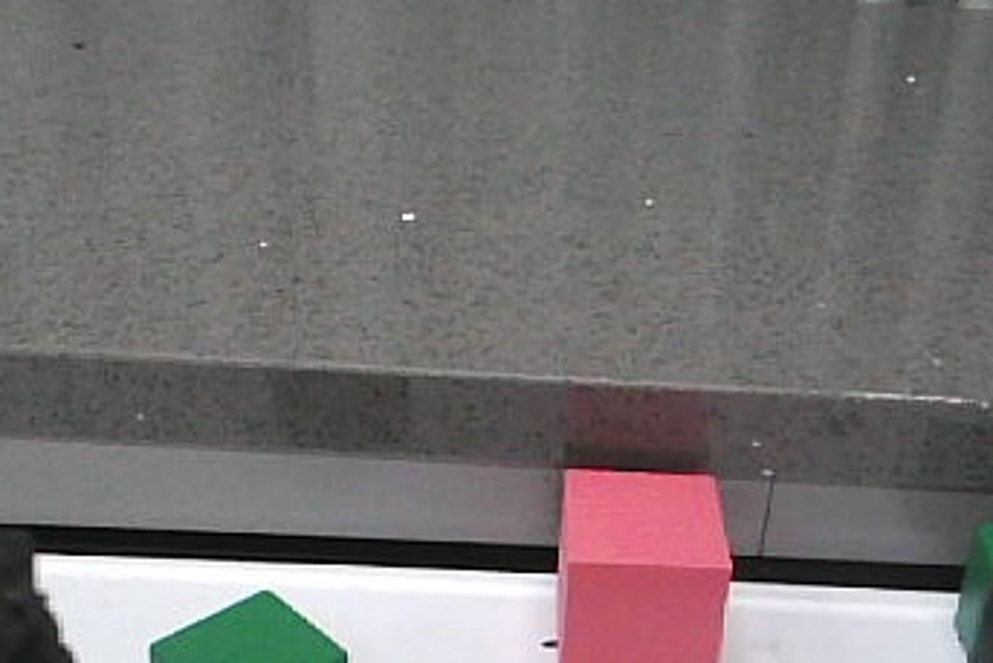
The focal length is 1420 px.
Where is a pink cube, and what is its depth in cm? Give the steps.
Location: (644, 554)
Edge pixels: (561, 578), (729, 586)
Span in the image = √((729 − 561)² + (586 − 578)²) = 168 px
True span ≈ 6.0 cm
Distance = focal length × true span ÷ span in the image = 1420 × 6.0 ÷ 168 = 50.7 cm
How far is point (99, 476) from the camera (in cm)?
57.9
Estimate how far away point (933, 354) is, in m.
0.589
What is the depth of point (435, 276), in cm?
62.8
